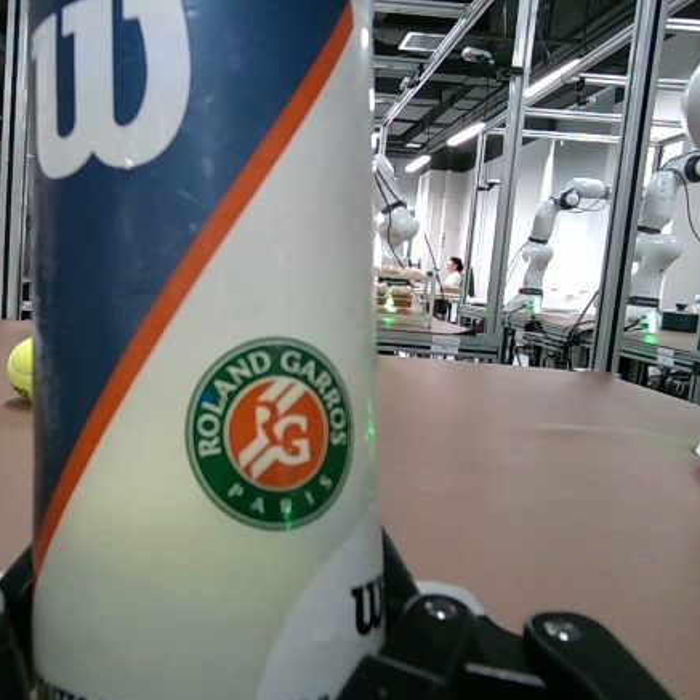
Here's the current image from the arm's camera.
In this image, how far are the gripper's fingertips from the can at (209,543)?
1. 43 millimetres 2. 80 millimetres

2

